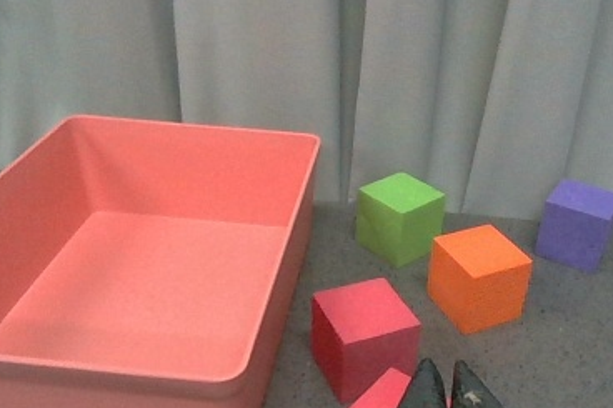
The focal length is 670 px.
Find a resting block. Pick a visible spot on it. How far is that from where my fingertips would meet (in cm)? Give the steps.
Where the fingertips would meet: at (429, 402), depth ≈ 10.2 cm
Resting block: at (575, 232), depth ≈ 63.1 cm
Ahead = object depth - fingertip depth = 63.1 - 10.2 = 52.9 cm
Right of the fingertips ≈ 18.5 cm
Down from the fingertips ≈ -5.0 cm
Straight-line distance = √(ahead² + right² + down²) = √(52.9² + 18.5² + (-5.0)²) = 56.3 cm
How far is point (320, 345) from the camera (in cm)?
49.6
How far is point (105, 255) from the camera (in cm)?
61.9
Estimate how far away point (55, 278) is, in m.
0.59
